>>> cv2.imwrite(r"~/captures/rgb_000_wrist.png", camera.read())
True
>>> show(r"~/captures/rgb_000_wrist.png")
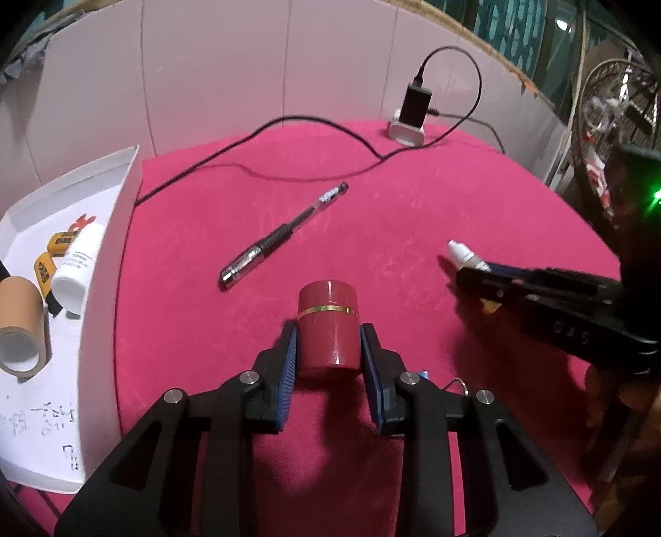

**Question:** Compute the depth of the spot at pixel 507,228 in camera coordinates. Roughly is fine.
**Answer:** Depth: 0.23 m.

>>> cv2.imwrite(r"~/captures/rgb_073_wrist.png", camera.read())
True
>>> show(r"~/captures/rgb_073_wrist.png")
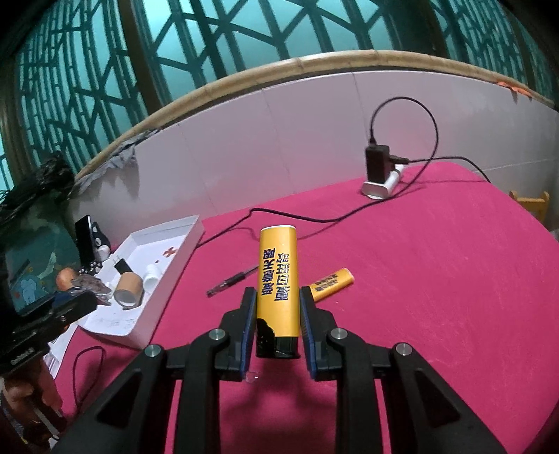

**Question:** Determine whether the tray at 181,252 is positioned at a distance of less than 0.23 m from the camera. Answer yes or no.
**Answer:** No.

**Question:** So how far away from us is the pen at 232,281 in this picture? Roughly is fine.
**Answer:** Its depth is about 0.30 m.

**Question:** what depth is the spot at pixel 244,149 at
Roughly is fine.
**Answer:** It's roughly 0.44 m from the lens.

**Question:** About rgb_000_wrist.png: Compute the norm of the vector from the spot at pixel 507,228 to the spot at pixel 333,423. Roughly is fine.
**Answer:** roughly 0.27 m

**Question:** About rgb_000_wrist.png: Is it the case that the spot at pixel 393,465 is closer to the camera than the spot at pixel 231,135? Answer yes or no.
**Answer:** Yes.

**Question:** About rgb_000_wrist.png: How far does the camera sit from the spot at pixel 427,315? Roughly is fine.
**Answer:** I'd estimate 0.15 m.

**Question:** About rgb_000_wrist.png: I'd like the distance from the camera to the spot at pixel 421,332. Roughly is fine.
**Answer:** The camera is 0.14 m from the spot at pixel 421,332.

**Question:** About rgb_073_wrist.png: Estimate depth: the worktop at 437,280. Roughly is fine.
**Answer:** I'd estimate 0.20 m.

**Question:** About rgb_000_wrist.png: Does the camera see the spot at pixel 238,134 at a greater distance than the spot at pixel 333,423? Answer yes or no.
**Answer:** Yes.

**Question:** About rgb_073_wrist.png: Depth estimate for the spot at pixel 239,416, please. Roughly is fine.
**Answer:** The spot at pixel 239,416 sits about 0.15 m away.

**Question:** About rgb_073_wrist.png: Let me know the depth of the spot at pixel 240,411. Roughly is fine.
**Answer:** Roughly 0.15 m.

